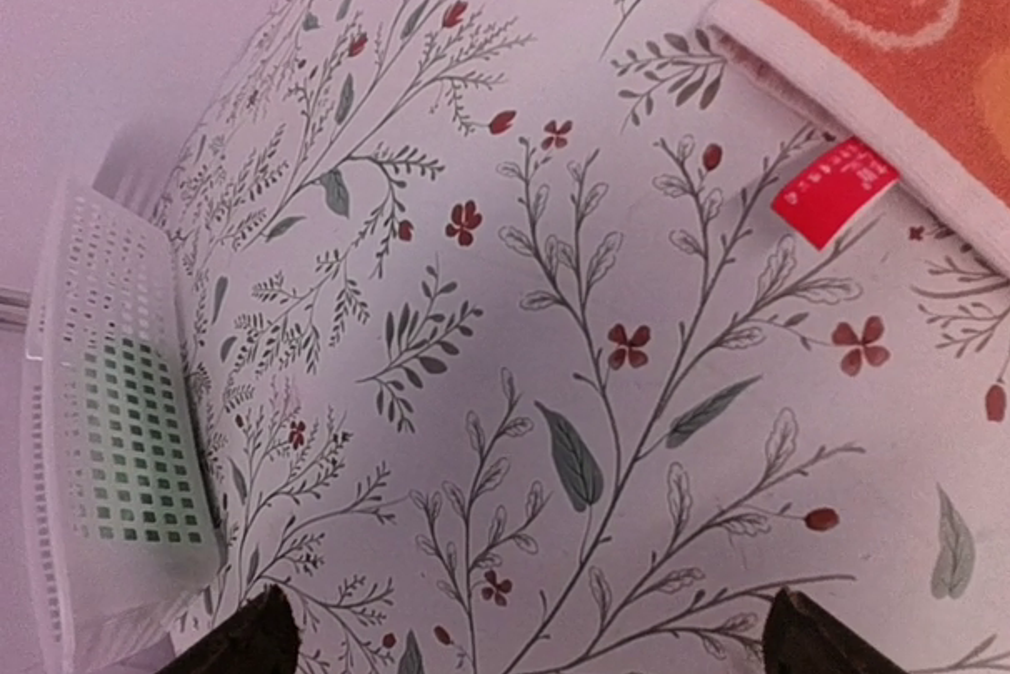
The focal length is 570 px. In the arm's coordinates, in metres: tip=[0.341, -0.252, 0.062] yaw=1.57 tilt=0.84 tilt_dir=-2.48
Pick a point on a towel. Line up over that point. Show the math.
Towel: at (927, 54)
Where the gripper would land: (655, 571)
Offset right in the image ≈ 0.087 m
Offset up in the image ≈ 0.119 m
Image right, in the arm's axes = (cos(yaw), sin(yaw)) = (cos(1.57), sin(1.57)) = (0.001, 1.000)
Image up, in the arm's axes = (-sin(yaw), cos(yaw)) = (-1.000, 0.001)
Move = offset right × image right + offset up × image up = 0.087 × (0.001, 1.000) + 0.119 × (-1.000, 0.001) = (-0.119, 0.087) m
Goal = tip + move = (0.341, -0.252) + (-0.119, 0.087) = (0.222, -0.165) m
Distance to move = √((-0.119)² + 0.087²) = 0.147 m
Lined up to begin with (within 0.02 m)? 0.147 ≥ 0.02, so no
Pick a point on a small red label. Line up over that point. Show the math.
Small red label: at (850, 176)
Where the gripper would land: (655, 571)
Offset right in the image ≈ 0.059 m
Offset up in the image ≈ 0.088 m
Image right, in the arm's axes = (cos(yaw), sin(yaw)) = (cos(1.57), sin(1.57)) = (0.001, 1.000)
Image up, in the arm's axes = (-sin(yaw), cos(yaw)) = (-1.000, 0.001)
Move = offset right × image right + offset up × image up = 0.059 × (0.001, 1.000) + 0.088 × (-1.000, 0.001) = (-0.088, 0.059) m
Goal = tip + move = (0.341, -0.252) + (-0.088, 0.059) = (0.253, -0.193) m
Distance to move = √((-0.088)² + 0.059²) = 0.106 m
Lined up to begin with (within 0.02 m)? 0.106 ≥ 0.02, so no
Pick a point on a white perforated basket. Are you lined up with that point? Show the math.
White perforated basket: at (120, 529)
Where the gripper would land: (655, 571)
Offset right in the image ≈ -0.241 m
Offset up in the image ≈ -0.016 m (as if seen from straight overhead; perspective puts the point's pixel above the landing spot)
Image right, in the arm's axes = (cos(yaw), sin(yaw)) = (cos(1.57), sin(1.57)) = (0.001, 1.000)
Image up, in the arm's axes = (-sin(yaw), cos(yaw)) = (-1.000, 0.001)
Move = offset right × image right + offset up × image up = -0.241 × (0.001, 1.000) + (-0.016) × (-1.000, 0.001) = (0.016, -0.241) m
Goal = tip + move = (0.341, -0.252) + (0.016, -0.241) = (0.357, -0.493) m
Distance to move = √(0.016² + (-0.241)²) = 0.242 m
Lined up (within 0.02 m)? 0.242 ≥ 0.02, so no
